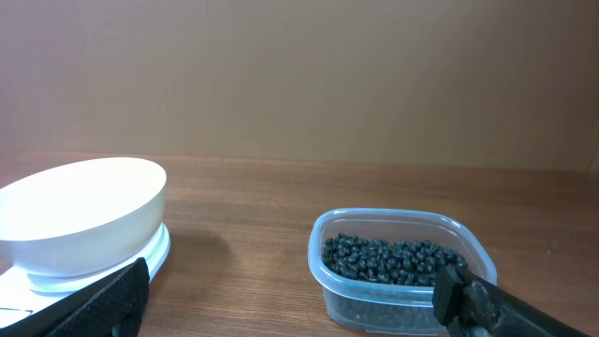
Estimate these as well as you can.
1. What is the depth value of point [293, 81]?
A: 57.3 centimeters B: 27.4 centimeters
A
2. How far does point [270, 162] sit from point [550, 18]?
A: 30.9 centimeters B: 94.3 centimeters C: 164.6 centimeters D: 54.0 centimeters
D
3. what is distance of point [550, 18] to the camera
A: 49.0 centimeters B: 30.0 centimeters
A
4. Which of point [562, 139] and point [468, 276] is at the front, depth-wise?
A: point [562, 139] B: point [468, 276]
B
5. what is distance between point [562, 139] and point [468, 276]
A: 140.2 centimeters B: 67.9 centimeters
B
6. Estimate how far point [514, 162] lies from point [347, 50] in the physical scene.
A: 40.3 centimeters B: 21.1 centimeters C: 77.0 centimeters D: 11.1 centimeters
A
